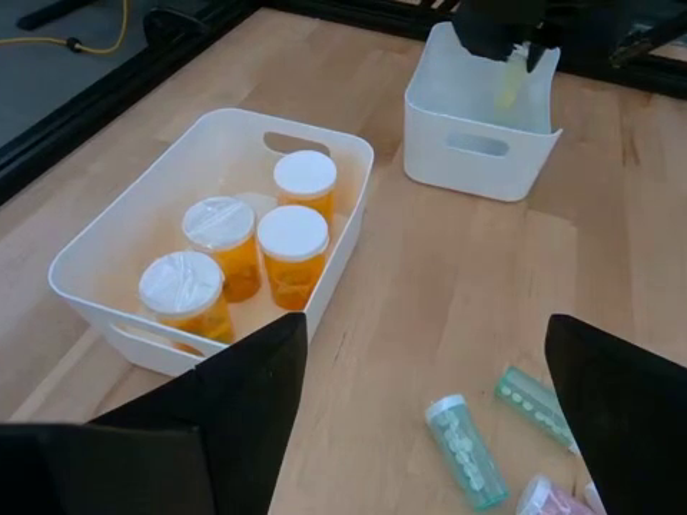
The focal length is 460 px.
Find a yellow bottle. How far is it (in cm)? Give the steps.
Location: (218, 221)
Opposite edges: (205, 199), (260, 286)
Size in pixels = √((260 − 205)² + (286 − 199)²) = 103 px
Actual size ≈ 7.3 cm
Depth = focal length × actual size ÷ size in pixels = 460 × 7.3 ÷ 103 = 32.6 cm
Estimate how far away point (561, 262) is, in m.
0.41
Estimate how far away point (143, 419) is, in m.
0.06
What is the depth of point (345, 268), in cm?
38.1
